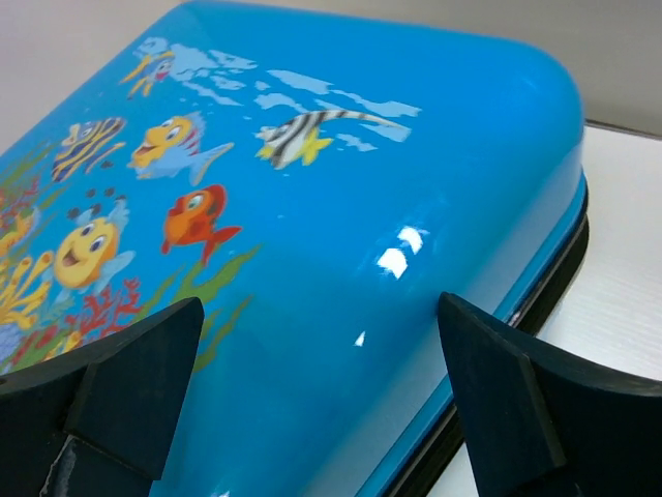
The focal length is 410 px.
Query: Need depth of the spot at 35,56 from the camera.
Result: 63.2 cm
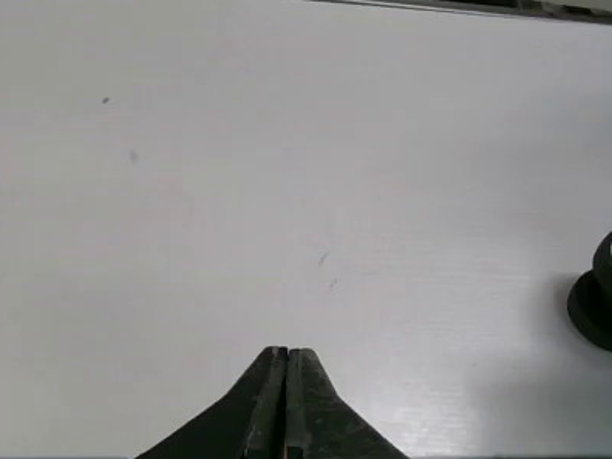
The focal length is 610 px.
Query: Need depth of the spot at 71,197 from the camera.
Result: 35.8 cm
